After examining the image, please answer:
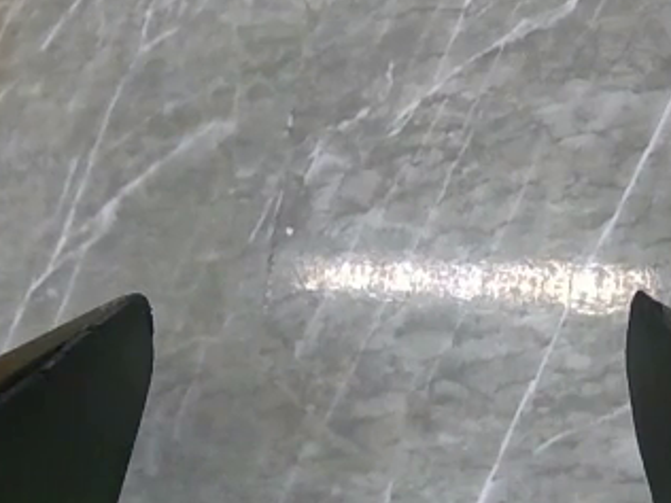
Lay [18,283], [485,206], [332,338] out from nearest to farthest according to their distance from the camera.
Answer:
[485,206]
[332,338]
[18,283]

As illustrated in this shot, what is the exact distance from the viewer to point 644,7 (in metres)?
0.331

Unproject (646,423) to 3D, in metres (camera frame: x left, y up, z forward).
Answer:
(-0.051, -0.028, 0.135)

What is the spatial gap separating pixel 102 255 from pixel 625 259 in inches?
11.00

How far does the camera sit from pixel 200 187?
0.437 meters

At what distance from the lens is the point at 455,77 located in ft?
1.219

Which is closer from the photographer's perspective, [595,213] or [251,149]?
[595,213]

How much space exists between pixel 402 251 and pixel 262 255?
0.076m

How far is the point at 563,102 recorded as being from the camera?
0.342 metres

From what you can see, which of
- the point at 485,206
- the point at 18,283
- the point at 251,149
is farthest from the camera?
the point at 18,283

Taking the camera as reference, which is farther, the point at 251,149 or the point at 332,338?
the point at 251,149

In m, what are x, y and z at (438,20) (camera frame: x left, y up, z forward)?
(-0.048, 0.108, 0.382)

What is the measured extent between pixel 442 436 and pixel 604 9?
0.627 ft

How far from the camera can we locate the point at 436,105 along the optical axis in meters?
0.374

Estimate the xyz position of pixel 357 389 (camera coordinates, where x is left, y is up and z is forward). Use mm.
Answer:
(-10, -60, 369)

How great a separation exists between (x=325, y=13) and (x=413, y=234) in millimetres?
128

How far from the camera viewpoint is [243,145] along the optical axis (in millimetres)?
428

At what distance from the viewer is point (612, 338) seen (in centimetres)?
31.5

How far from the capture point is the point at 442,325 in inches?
13.90

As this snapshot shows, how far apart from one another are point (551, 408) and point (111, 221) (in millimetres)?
261

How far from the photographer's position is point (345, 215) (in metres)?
0.389

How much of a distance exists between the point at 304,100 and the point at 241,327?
0.115 metres

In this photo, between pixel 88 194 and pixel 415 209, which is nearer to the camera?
pixel 415 209
